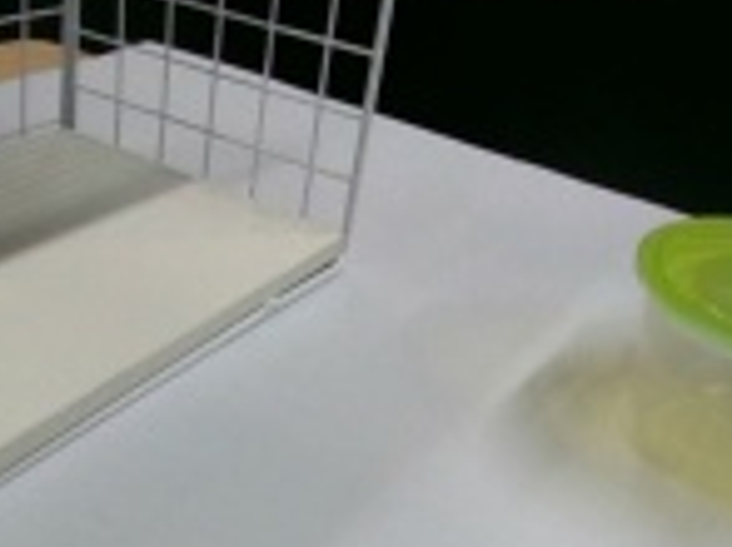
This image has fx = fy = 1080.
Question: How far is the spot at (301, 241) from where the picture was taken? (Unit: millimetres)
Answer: 435

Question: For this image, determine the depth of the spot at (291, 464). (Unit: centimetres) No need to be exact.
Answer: 33

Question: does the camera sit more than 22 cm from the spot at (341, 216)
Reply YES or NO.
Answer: YES

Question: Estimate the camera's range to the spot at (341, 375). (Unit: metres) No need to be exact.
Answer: 0.38

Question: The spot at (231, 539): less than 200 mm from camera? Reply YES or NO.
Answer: NO

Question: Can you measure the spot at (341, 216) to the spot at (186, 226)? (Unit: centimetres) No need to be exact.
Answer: 9

